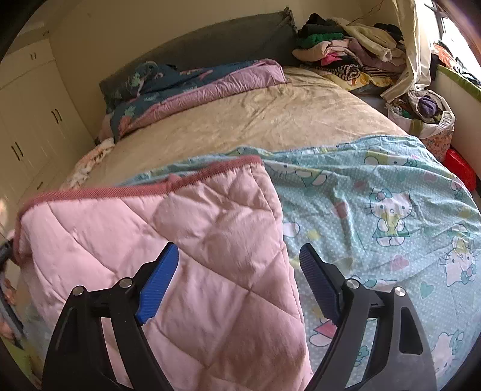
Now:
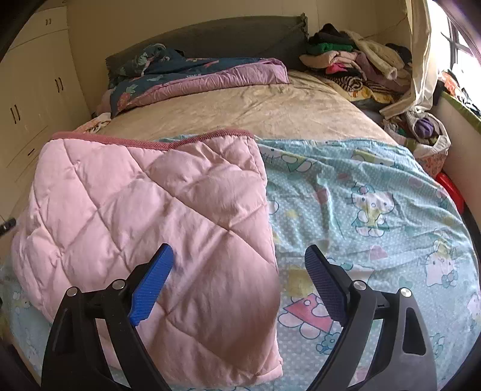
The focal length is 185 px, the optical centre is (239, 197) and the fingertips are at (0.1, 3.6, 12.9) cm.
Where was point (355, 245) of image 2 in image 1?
[378, 258]
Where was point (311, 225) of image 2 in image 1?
[333, 244]
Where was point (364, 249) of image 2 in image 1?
[386, 261]
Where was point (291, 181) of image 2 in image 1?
[308, 198]
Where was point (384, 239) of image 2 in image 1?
[404, 246]
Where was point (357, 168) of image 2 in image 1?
[372, 173]
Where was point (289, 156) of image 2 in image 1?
[303, 170]
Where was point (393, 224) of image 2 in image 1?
[413, 228]
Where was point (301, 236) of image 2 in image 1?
[325, 257]
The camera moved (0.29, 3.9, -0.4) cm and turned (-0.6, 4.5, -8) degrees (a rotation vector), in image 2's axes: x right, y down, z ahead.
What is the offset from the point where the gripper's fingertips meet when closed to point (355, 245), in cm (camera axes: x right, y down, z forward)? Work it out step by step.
Match in image 1: (378, 258)
Lens distortion: too large to triangulate
Estimated depth: about 20.0 cm
Right of the camera: about 15.2 cm
Down from the camera: about 6.3 cm
From the fingertips = (right, down, depth) - fingertips = (15.2, 6.3, 20.0) - (0.1, 3.6, 12.9) = (15.1, 2.7, 7.1) cm
Between the fingers? no
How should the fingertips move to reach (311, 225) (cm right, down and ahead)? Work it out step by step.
Match in image 1: (333, 244)
Lens distortion: too large to triangulate
Estimated depth: about 23.6 cm
Right of the camera: about 9.8 cm
Down from the camera: about 3.8 cm
From the fingertips = (right, down, depth) - fingertips = (9.8, 3.8, 23.6) - (0.1, 3.6, 12.9) = (9.7, 0.2, 10.7) cm
Between the fingers? no
